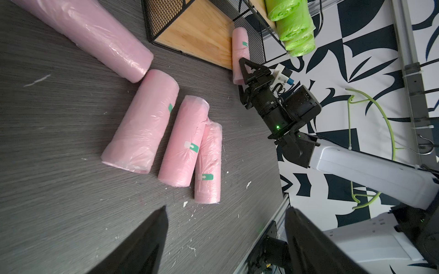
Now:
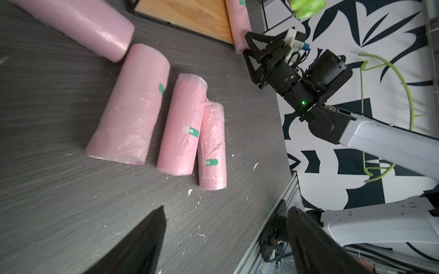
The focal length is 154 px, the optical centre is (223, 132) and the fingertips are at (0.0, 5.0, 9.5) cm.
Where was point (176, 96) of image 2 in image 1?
[181, 115]
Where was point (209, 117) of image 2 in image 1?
[208, 135]
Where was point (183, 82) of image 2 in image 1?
[189, 103]
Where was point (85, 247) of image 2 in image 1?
[86, 247]
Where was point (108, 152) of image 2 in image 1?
[122, 160]
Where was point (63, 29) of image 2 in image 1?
[97, 55]
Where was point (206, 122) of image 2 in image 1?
[206, 139]
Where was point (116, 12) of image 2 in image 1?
[140, 44]
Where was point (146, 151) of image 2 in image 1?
[152, 162]
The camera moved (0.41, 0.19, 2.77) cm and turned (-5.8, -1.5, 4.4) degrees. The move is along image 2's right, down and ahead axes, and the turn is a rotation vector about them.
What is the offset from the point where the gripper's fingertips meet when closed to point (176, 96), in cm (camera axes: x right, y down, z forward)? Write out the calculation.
Match in image 1: (181, 115)
Lens distortion: small
Corrected for the turn = (181, 115) rotated by (5.8, 1.5, -4.4) degrees = (183, 102)
Disparity in x = 183 - 176 = 7 px, too small to triangulate
Estimated depth ~ 23.0 cm
Right of the camera ~ -7.0 cm
Down from the camera ~ -5.0 cm
Offset = (right, down, depth) - fingertips = (-7.0, -5.0, 23.0) - (0.0, 5.0, 9.5) = (-7.0, -10.0, 13.5) cm
Would the fingertips close on that exact spot? no
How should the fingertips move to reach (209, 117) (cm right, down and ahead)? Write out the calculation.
Match in image 1: (208, 135)
Lens distortion: small
Corrected for the turn = (208, 135) rotated by (5.8, 1.5, -4.4) degrees = (212, 120)
Disparity in x = 212 - 209 = 3 px, too small to triangulate
Estimated depth ~ 26.9 cm
Right of the camera ~ -2.4 cm
Down from the camera ~ -2.4 cm
Offset = (right, down, depth) - fingertips = (-2.4, -2.4, 26.9) - (0.0, 5.0, 9.5) = (-2.4, -7.4, 17.4) cm
Would the fingertips close on that exact spot? no
